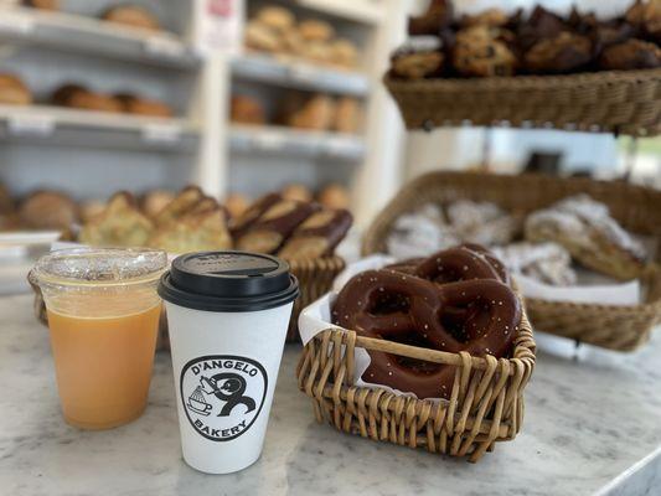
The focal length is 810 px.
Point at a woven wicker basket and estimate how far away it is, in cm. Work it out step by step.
Position in the image: (303, 272)
Endpoints: (40, 319), (330, 284)
Span in the image = sqrt((330 - 40)^2 + (319 - 284)^2) = 292 px
True span: about 27.3 cm
Distance = focal length * true span / span in the image = 810 * 27.3 / 292 = 75.7 cm
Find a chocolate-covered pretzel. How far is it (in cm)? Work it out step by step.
Position in the image: (427, 325)
Endpoints: (332, 320), (516, 327)
Span in the image = sqrt((516 - 332)^2 + (327 - 320)^2) = 184 px
True span: about 13.9 cm
Distance = focal length * true span / span in the image = 810 * 13.9 / 184 = 61.2 cm
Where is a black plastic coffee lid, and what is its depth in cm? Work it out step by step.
Position in the image: (228, 282)
Endpoints: (160, 282), (298, 284)
Span in the image = sqrt((298 - 160)^2 + (284 - 282)^2) = 138 px
True span: about 8.7 cm
Distance = focal length * true span / span in the image = 810 * 8.7 / 138 = 51.1 cm
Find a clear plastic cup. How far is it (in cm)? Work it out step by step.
Position in the image: (102, 330)
Endpoints: (101, 248), (104, 428)
Span in the image = sqrt((104 - 101)^2 + (428 - 248)^2) = 180 px
True span: about 12.9 cm
Distance = focal length * true span / span in the image = 810 * 12.9 / 180 = 58.0 cm
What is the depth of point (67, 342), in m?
0.57
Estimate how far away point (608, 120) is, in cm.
84.4
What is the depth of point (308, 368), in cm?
59.0
